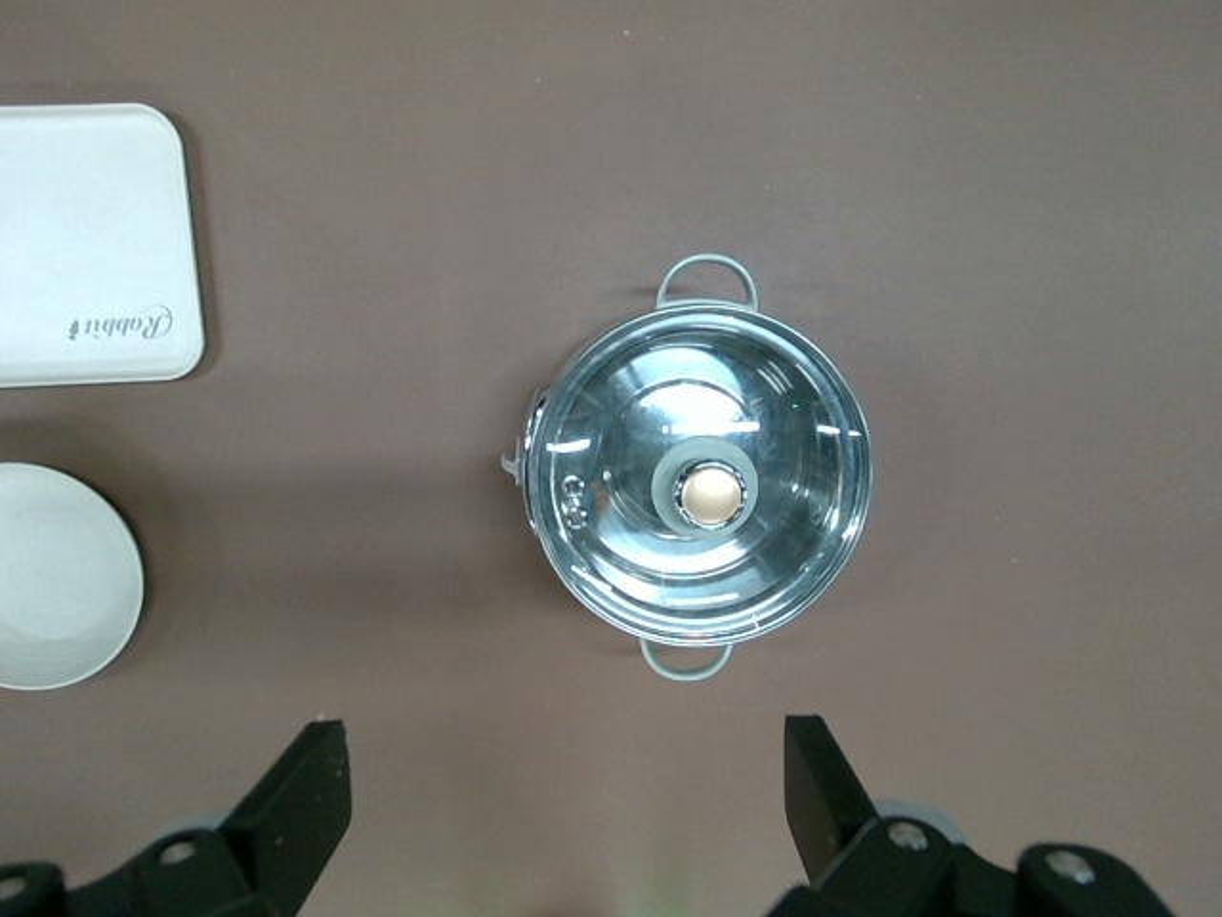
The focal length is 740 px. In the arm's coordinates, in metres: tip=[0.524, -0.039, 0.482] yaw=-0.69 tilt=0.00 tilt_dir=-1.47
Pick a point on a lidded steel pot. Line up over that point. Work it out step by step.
Lidded steel pot: pixel (701, 493)
Where the gripper would land: (595, 471)
Gap right in the picture ≈ 0.069 m
Gap up in the picture ≈ 0.001 m
Picture right, in the arm's axes = (cos(yaw), sin(yaw)) = (cos(-0.69), sin(-0.69)) = (0.771, -0.637)
Picture up, in the arm's axes = (-sin(yaw), cos(yaw)) = (0.637, 0.771)
Move = gap right × picture right + gap up × picture up = 0.069 × (0.771, -0.637) + 0.001 × (0.637, 0.771) = (0.054, -0.043) m
New position = tip + move = (0.524, -0.039) + (0.054, -0.043) = (0.578, -0.082) m
Length of the move = √(0.054² + (-0.043)²) = 0.069 m
Lined up before the move (within 0.02 m)? 0.069 ≥ 0.02, so no
